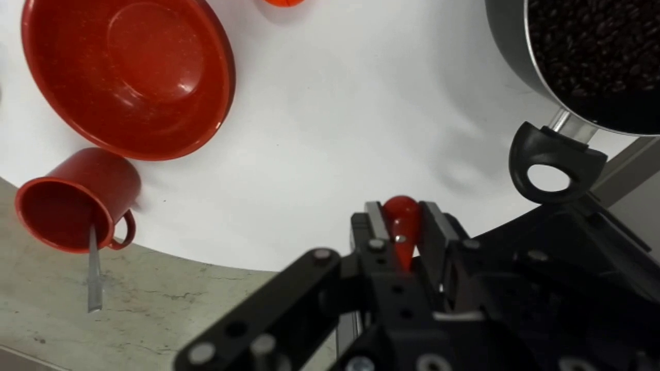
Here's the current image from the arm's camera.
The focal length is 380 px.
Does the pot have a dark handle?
Yes, it does.
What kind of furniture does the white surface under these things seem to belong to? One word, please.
Table
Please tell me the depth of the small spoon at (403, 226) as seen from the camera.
Approximately 15.6cm.
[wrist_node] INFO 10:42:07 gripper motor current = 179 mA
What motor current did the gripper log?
179 mA
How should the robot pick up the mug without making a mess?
Grip it gently by the handle or rim and keep it upright so the utensil inside doesn't fall out.
